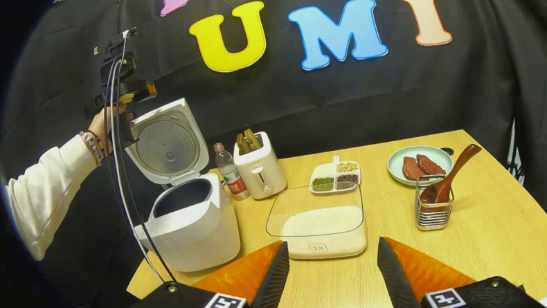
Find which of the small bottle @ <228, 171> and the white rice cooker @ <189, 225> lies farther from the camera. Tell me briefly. The small bottle, I'd say.
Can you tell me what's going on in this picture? A light wooden table holds a white rice cooker with its lid open, a bottle, a divided tray of seasonings and a plate of meat, while someone in a white sleeve reaches in from the left in front of a black backdrop with colorful letters.
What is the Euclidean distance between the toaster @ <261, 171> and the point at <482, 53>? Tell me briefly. 39.9 inches or so.
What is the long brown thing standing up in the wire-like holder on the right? It is a wooden spoon.
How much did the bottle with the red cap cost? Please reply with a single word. Unknown
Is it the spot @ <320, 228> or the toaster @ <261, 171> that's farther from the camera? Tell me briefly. The toaster is further away.
